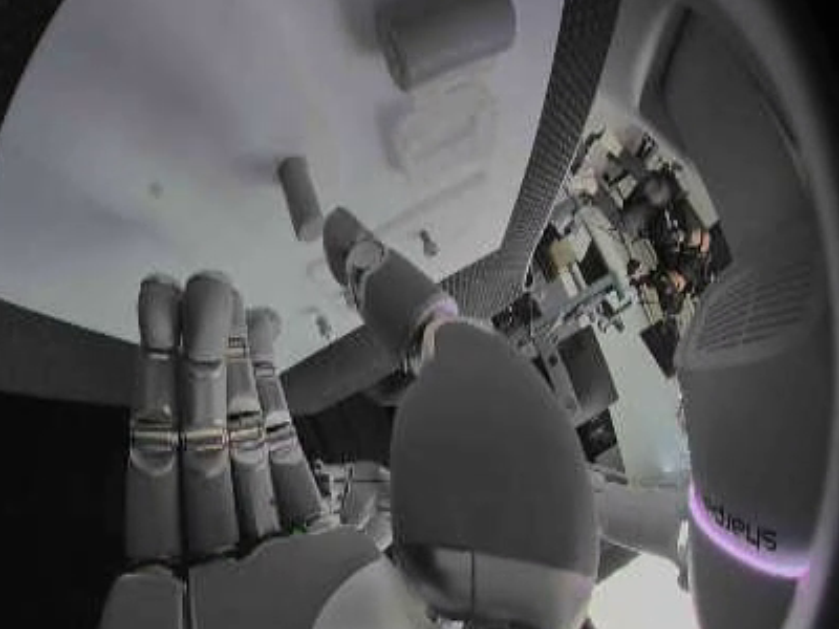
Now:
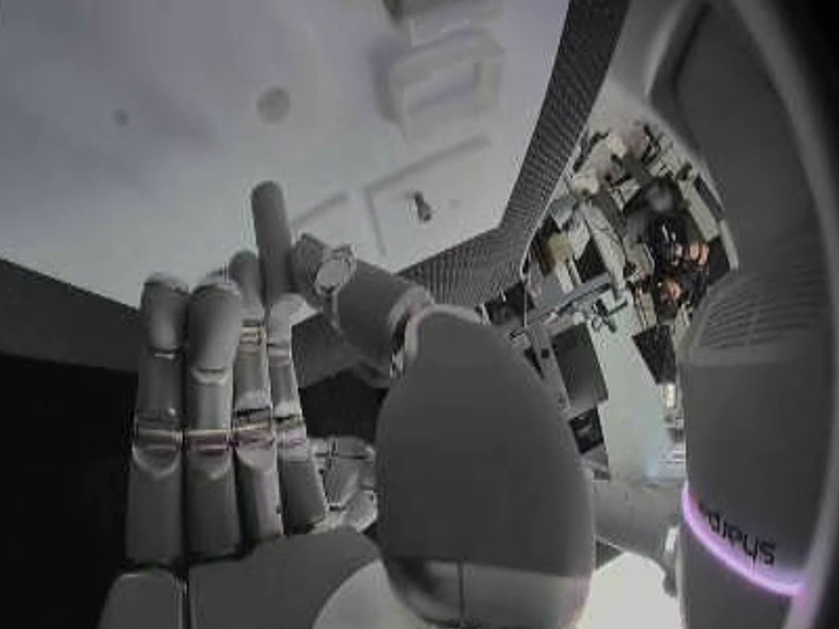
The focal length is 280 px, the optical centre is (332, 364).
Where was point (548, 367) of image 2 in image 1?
[556, 373]
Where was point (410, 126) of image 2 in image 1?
[414, 173]
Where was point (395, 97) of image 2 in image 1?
[400, 149]
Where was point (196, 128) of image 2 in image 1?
[219, 193]
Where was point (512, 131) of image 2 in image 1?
[509, 163]
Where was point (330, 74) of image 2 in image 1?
[340, 136]
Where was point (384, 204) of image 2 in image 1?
[392, 243]
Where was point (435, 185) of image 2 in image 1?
[439, 222]
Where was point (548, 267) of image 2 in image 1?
[552, 273]
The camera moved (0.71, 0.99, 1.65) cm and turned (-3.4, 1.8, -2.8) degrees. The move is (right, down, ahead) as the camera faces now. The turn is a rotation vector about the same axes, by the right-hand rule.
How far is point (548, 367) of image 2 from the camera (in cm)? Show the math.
Same point in image 1: (556, 373)
Lens distortion: too large to triangulate
Depth by eye ≈ 106.1 cm
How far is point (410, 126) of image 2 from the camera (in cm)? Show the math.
Same point in image 1: (414, 173)
Lens distortion: too large to triangulate
Depth by eye ≈ 16.2 cm
